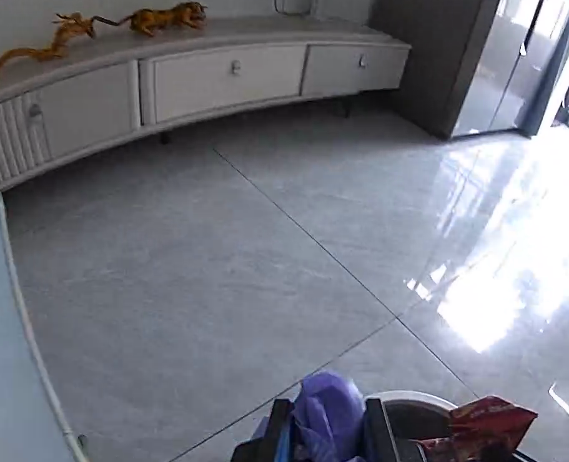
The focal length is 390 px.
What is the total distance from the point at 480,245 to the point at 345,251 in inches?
18.17

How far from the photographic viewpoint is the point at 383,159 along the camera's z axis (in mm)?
1395

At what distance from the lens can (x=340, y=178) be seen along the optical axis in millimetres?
1247

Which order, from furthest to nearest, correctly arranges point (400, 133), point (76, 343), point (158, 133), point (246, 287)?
1. point (400, 133)
2. point (158, 133)
3. point (246, 287)
4. point (76, 343)

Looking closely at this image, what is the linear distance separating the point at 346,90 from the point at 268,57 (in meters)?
0.420

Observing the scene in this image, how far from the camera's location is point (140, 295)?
800mm

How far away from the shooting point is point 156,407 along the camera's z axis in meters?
0.607

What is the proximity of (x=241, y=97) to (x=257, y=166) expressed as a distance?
26.3 cm

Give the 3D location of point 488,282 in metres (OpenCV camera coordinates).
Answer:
(0.565, 0.126, 0.953)

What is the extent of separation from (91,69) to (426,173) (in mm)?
1179

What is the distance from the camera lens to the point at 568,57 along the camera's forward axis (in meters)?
1.698

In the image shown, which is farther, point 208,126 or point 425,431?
point 208,126

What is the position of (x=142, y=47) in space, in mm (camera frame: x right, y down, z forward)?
(-411, -539, 960)

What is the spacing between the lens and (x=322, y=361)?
0.716 m

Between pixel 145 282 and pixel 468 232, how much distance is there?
0.951 metres

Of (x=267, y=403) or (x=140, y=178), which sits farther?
(x=140, y=178)

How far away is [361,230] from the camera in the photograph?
1044 millimetres

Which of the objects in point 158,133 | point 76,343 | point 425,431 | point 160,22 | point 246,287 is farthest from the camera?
point 158,133

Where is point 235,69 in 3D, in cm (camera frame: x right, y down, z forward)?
(-16.9, -53.9, 118.9)

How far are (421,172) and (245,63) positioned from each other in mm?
744

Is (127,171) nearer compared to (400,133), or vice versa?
(127,171)

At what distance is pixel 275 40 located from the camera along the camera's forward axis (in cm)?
119.9

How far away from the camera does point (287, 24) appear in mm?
1327
